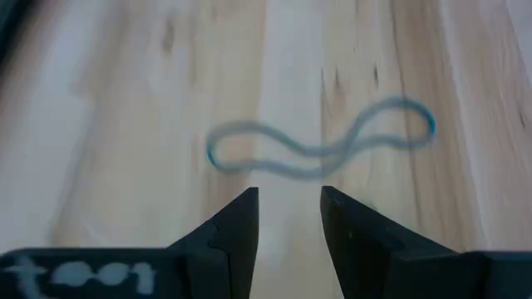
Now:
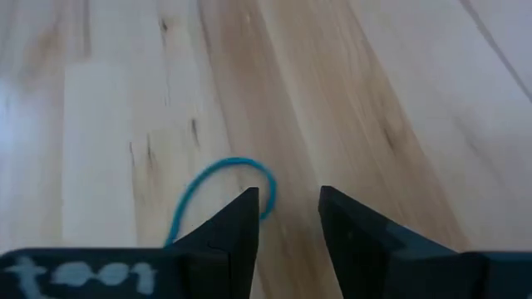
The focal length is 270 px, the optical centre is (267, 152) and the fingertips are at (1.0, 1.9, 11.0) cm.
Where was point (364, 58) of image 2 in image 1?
[514, 61]
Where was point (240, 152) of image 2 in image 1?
[409, 96]
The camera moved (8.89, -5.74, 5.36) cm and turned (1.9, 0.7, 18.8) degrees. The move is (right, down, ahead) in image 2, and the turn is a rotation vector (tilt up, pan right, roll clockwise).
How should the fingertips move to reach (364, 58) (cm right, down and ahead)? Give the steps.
Match in image 1: (514, 61)
Lens distortion: small
Corrected for the turn = (514, 61) rotated by (-1.9, -0.7, -18.8) degrees = (465, 0)
Parallax in x = 465 - 364 = 101 px
Pixels from centre = 465 - 267 = 198 px
Depth = (focal length * move right - pixels from centre * move ahead) / parallax = (270 * 8.89 - 198 * 5.36) / 101 = (2400.3 - 1061.28) / 101 = 1339.02 / 101 = 13.3 cm
Right of the camera = (x - centre x) * depth / focal length = (364 - 267) * 13.3 / 270 = 4.8 cm
Down from the camera = (y - centre y) * depth / focal length = (58 - 152) * 13.3 / 270 = -4.6 cm
Offset = (right, down, depth) - fingertips = (4.8, -4.6, 13.3) - (1.0, 1.9, 11.0) = (3.8, -6.5, 2.3) cm
Would closing now pinch that exact spot? no
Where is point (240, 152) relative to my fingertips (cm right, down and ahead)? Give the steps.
Match in image 1: (409, 96)
Lens distortion: small
Corrected for the turn = (409, 96) rotated by (-1.9, -0.7, -18.8) degrees = (380, 64)
Parallax in x = 380 - 240 = 140 px
Pixels from centre = 380 - 267 = 113 px
Depth = (focal length * move right - pixels from centre * move ahead) / parallax = (270 * 8.89 - 113 * 5.36) / 140 = (2400.3 - 605.68) / 140 = 1794.62 / 140 = 12.8 cm
Right of the camera = (x - centre x) * depth / focal length = (240 - 267) * 12.8 / 270 = -1.3 cm
Down from the camera = (y - centre y) * depth / focal length = (152 - 152) * 12.8 / 270 = 0.0 cm
Offset = (right, down, depth) - fingertips = (-1.3, 0.0, 12.8) - (1.0, 1.9, 11.0) = (-2.3, -1.9, 1.8) cm
Would closing now pinch that exact spot? no
